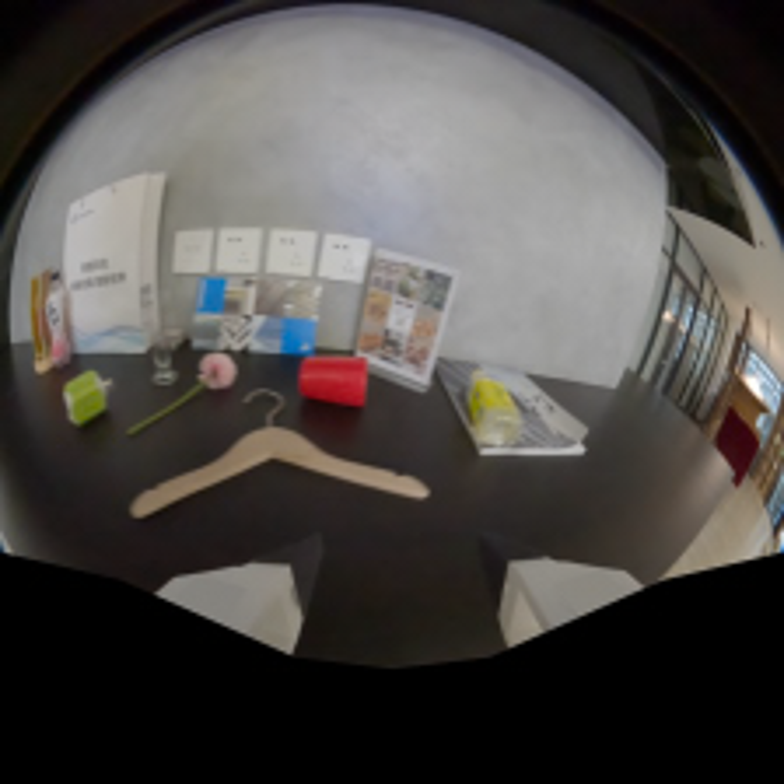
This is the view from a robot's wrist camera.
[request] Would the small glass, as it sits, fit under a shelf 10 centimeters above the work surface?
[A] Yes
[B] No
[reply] A
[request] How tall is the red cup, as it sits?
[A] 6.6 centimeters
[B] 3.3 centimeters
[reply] A
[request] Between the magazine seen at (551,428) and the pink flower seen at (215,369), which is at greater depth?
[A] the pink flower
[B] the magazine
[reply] B
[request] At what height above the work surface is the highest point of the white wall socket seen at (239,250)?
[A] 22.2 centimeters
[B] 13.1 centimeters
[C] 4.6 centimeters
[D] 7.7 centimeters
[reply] A
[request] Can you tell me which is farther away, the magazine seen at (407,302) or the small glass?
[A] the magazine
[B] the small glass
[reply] A
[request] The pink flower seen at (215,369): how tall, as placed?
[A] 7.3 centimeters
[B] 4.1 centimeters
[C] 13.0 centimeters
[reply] B
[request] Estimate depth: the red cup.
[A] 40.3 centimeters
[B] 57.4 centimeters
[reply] A
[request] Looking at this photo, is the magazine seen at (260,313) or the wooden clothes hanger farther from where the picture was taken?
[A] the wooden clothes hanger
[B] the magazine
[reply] B
